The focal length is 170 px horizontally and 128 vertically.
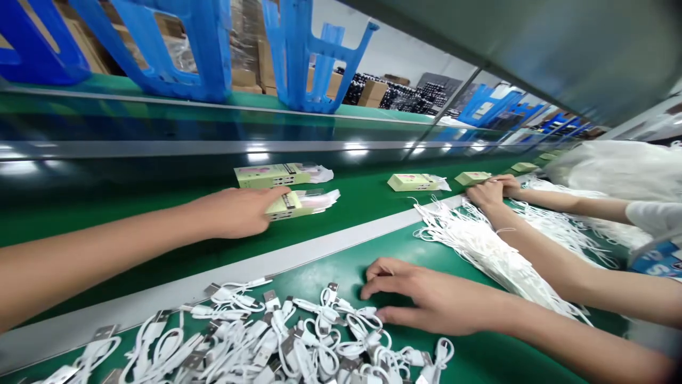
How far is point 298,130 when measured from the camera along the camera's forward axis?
1.035m

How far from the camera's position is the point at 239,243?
0.253 m

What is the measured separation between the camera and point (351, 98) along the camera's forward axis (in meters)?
4.165

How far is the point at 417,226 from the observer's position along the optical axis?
0.362 metres

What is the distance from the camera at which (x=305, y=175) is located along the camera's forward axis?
1.253 feet

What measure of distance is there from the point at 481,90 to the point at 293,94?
2176mm

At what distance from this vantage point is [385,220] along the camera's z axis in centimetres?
36.5

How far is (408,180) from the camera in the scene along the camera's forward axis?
1.464 feet

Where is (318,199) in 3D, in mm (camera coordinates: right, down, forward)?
(-34, 19, 316)

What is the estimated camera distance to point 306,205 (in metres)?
0.300

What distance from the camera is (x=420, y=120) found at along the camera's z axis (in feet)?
4.777

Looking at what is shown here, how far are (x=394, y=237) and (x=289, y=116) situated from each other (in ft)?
3.079

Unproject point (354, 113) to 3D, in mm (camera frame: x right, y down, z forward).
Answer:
(125, -707, 1142)

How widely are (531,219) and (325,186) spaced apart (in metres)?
0.616

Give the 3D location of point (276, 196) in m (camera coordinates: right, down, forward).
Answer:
(-0.091, 0.009, 0.254)
